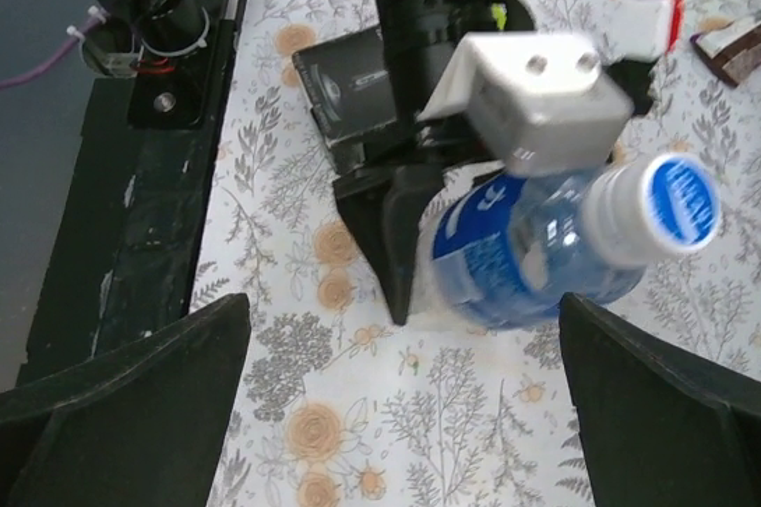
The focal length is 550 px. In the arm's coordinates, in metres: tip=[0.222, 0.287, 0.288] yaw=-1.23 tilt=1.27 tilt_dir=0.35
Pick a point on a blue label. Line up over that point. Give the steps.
Blue label: at (682, 192)
Going straight down, the gripper lands at: (416, 407)
Offset right in the image ≈ 0.077 m
Offset up in the image ≈ 0.030 m
Image right, in the arm's axes = (cos(yaw), sin(yaw)) = (cos(-1.23), sin(-1.23)) = (0.334, -0.942)
Image up, in the arm's axes = (-sin(yaw), cos(yaw)) = (0.942, 0.334)
Move = offset right × image right + offset up × image up = 0.077 × (0.334, -0.942) + 0.030 × (0.942, 0.334) = (0.054, -0.063) m
New position = tip + move = (0.222, 0.287) + (0.054, -0.063) = (0.276, 0.224) m
Length of the move = √(0.054² + (-0.063)²) = 0.083 m
Already lined up (within 0.02 m)? 0.083 ≥ 0.02, so no
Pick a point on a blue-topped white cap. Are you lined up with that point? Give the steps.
Blue-topped white cap: at (651, 210)
Going straight down, the gripper lands at: (416, 407)
Offset right in the image ≈ 0.068 m
Offset up in the image ≈ 0.024 m
Image right, in the arm's axes = (cos(yaw), sin(yaw)) = (cos(-1.23), sin(-1.23)) = (0.334, -0.942)
Image up, in the arm's axes = (-sin(yaw), cos(yaw)) = (0.942, 0.334)
Move = offset right × image right + offset up × image up = 0.068 × (0.334, -0.942) + 0.024 × (0.942, 0.334) = (0.045, -0.056) m
New position = tip + move = (0.222, 0.287) + (0.045, -0.056) = (0.267, 0.231) m
Length of the move = √(0.045² + (-0.056)²) = 0.072 m
Lined up (within 0.02 m)? 0.072 ≥ 0.02, so no
